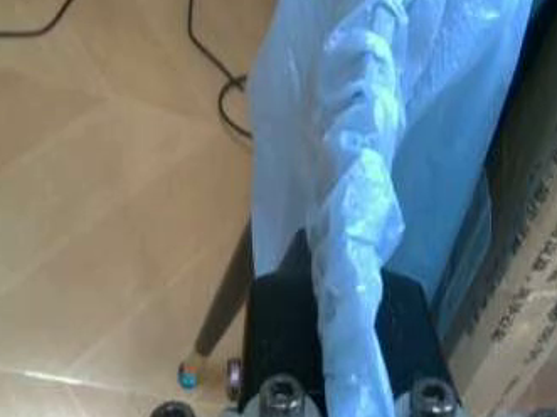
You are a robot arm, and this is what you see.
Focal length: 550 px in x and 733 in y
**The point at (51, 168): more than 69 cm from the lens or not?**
Yes.

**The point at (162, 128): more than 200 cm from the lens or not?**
No.

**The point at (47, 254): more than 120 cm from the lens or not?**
No.

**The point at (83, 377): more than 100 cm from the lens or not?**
No.

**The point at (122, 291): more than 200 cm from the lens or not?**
No.

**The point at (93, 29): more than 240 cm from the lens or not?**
No.

